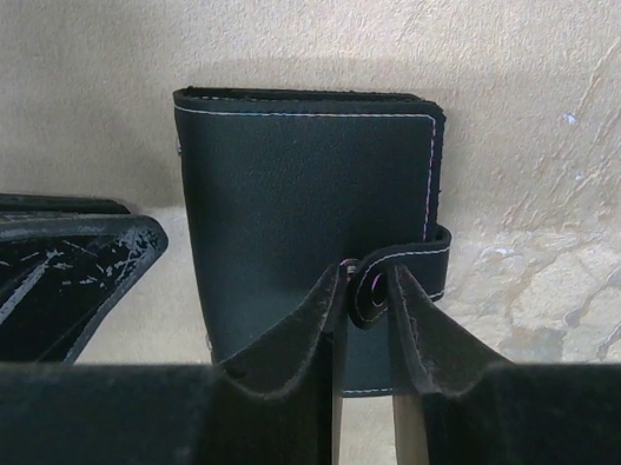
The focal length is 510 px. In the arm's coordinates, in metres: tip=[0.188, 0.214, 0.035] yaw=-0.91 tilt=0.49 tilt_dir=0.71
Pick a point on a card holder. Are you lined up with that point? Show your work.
Card holder: at (304, 203)
Going straight down, the gripper lands at: (367, 270)
Error right in the image ≈ -0.019 m
Error up in the image ≈ 0.020 m
Image right, in the arm's axes = (cos(yaw), sin(yaw)) = (cos(-0.91), sin(-0.91)) = (0.614, -0.790)
Image up, in the arm's axes = (-sin(yaw), cos(yaw)) = (0.790, 0.614)
Move = error right · image right + error up · image up = -0.019 · (0.614, -0.790) + 0.020 · (0.790, 0.614) = (0.004, 0.027) m
Goal = tip + move = (0.188, 0.214) + (0.004, 0.027) = (0.192, 0.241) m
Length of the move = √(0.004² + 0.027²) = 0.027 m
Lined up (within 0.02 m)? 0.027 ≥ 0.02, so no
